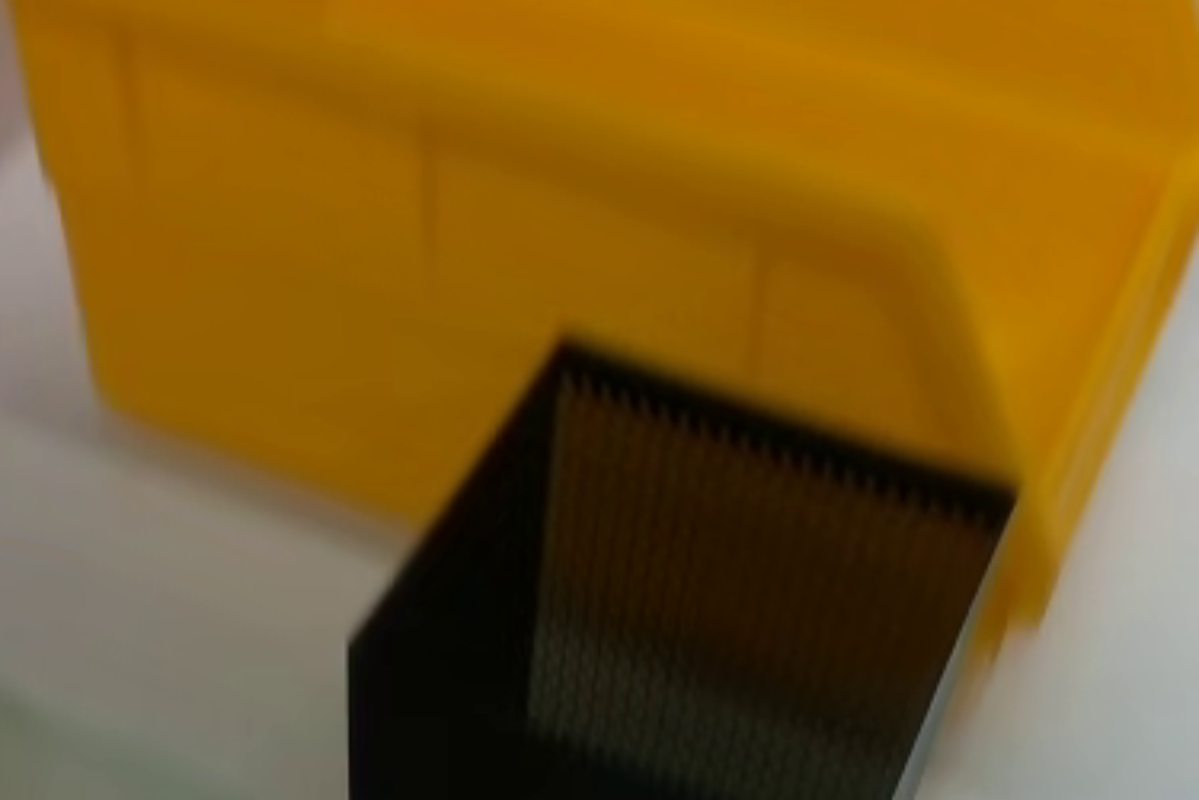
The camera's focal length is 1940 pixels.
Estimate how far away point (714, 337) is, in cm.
33.5
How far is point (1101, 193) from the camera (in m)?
0.41
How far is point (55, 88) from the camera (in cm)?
36.5
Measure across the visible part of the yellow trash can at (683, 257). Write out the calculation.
True size ~ 22.7 cm
Endpoints: (71, 257), (1184, 257)
Apparent size = 1184 - 71 = 1113 px
